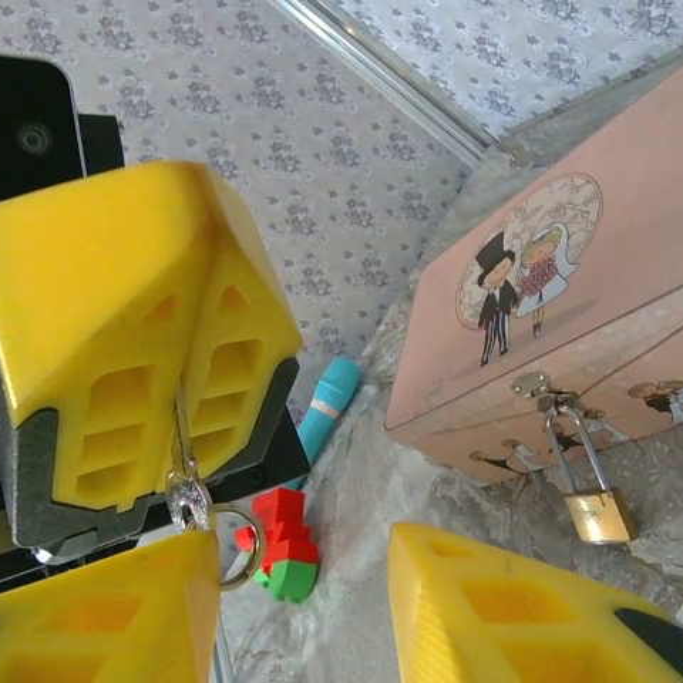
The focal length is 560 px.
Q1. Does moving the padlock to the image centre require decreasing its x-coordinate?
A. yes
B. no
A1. A.

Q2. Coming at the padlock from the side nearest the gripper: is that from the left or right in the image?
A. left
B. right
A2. A.

